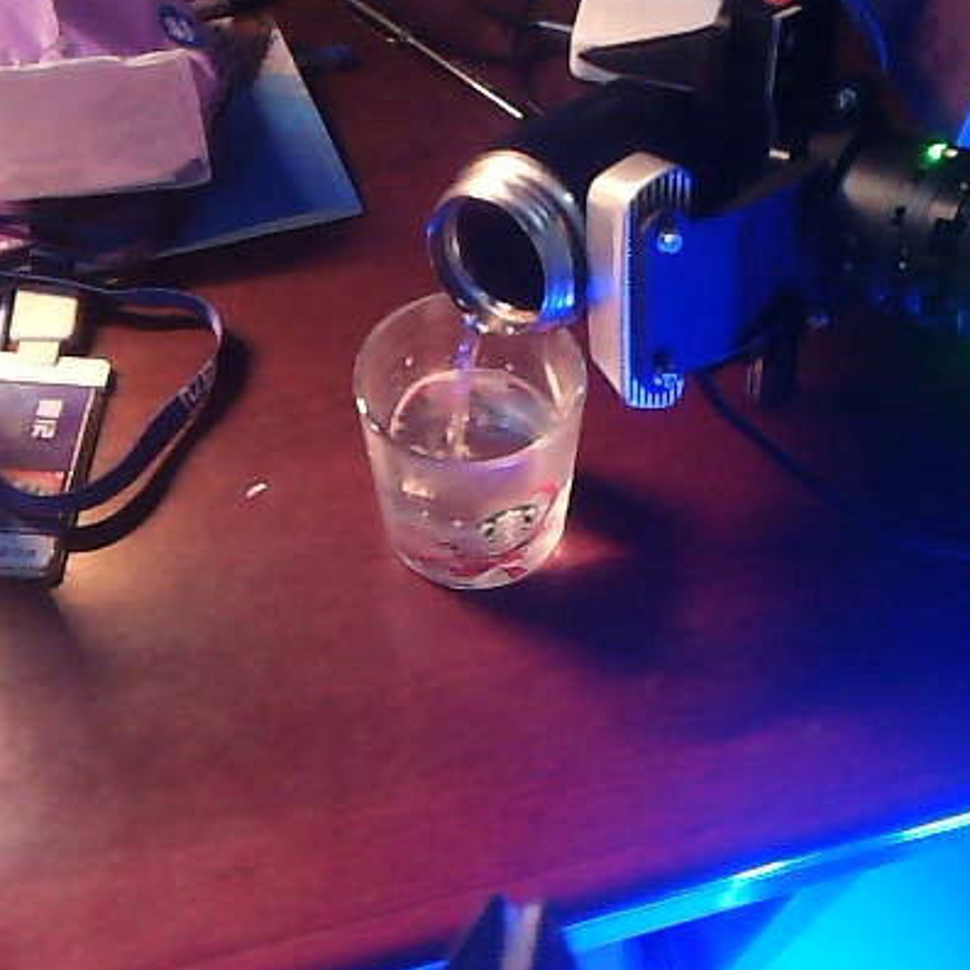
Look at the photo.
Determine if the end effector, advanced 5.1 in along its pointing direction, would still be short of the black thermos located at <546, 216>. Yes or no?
Yes.

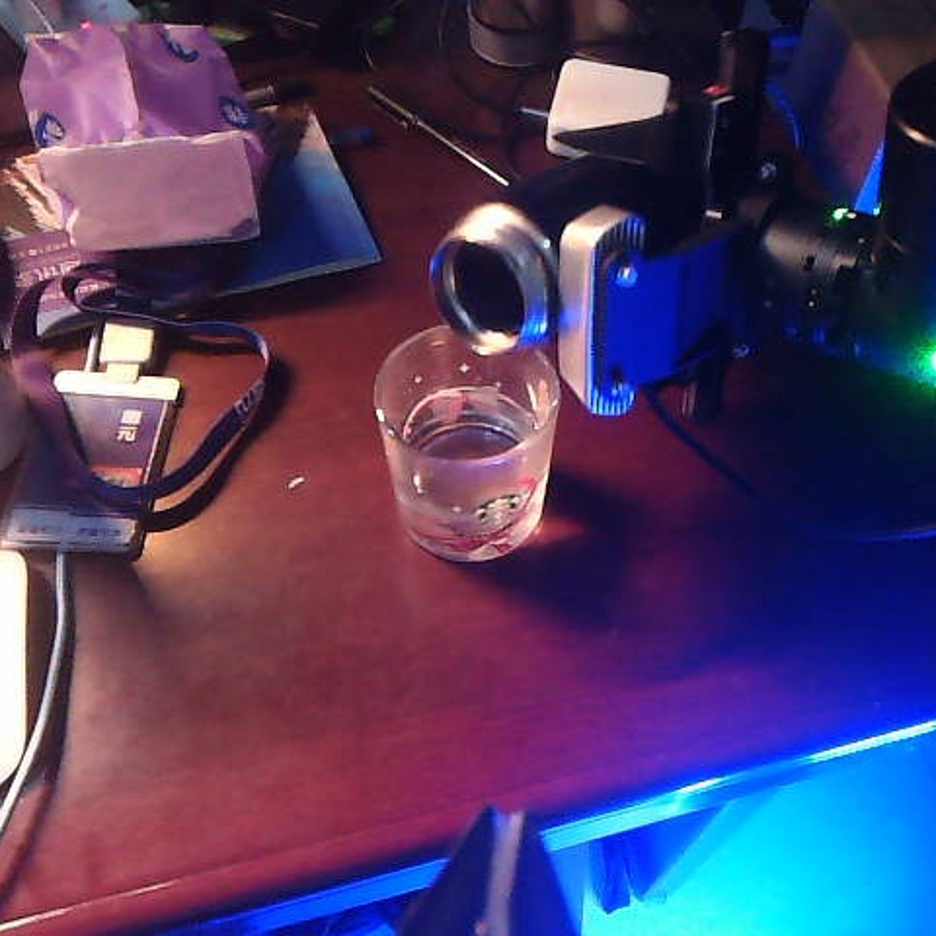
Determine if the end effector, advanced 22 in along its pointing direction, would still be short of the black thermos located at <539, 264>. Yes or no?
No.

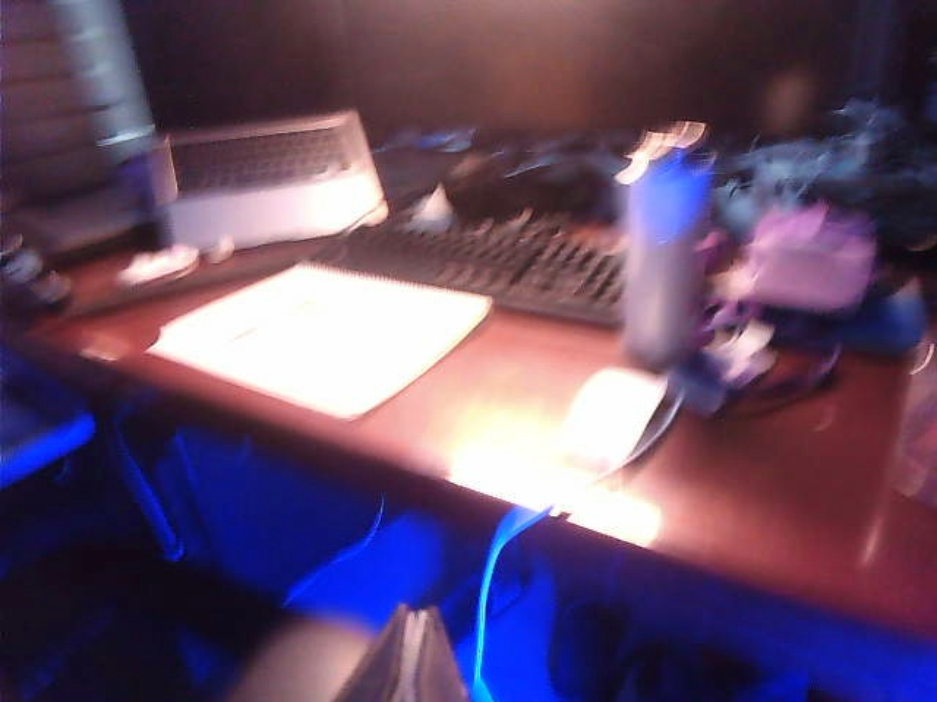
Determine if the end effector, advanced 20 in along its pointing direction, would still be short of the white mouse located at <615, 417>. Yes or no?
No.

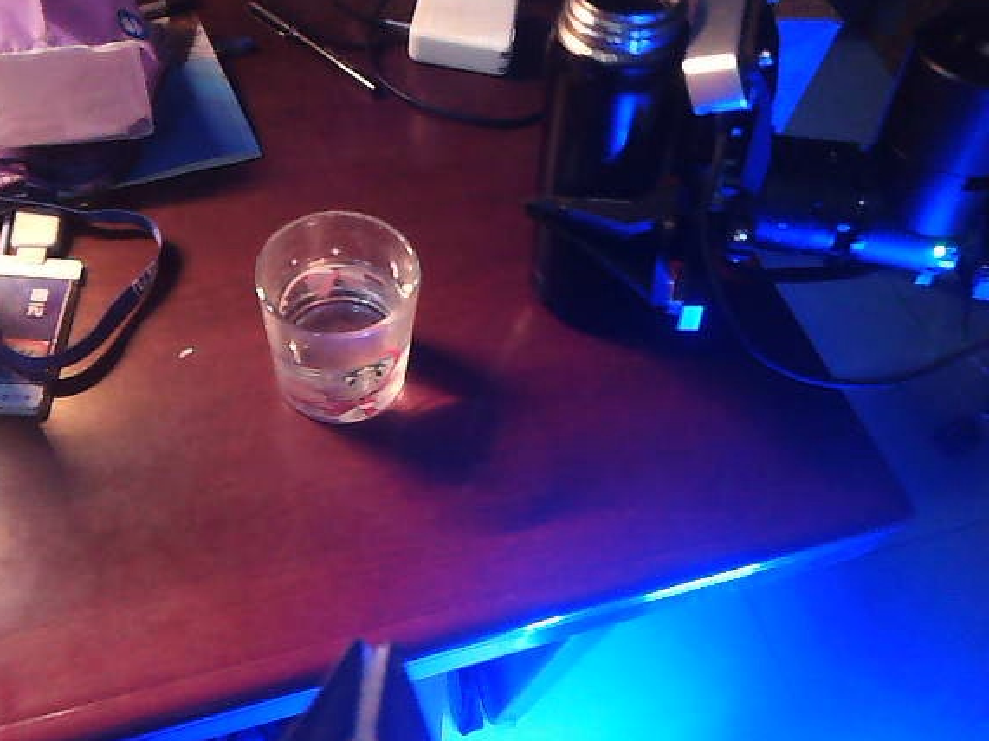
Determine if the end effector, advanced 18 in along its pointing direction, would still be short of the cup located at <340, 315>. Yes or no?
No.

